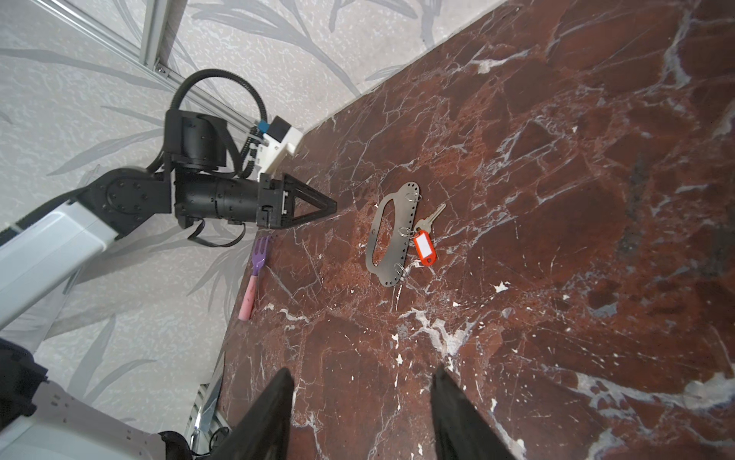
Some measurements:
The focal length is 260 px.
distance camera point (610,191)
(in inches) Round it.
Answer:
9 inches, roughly.
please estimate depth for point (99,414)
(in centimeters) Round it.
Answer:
I'd say 35 centimeters.
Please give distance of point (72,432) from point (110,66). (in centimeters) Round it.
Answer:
That's roughly 75 centimeters.
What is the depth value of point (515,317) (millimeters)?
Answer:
Estimated at 244 millimeters.
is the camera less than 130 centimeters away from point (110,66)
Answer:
Yep.
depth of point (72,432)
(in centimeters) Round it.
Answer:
30 centimeters.
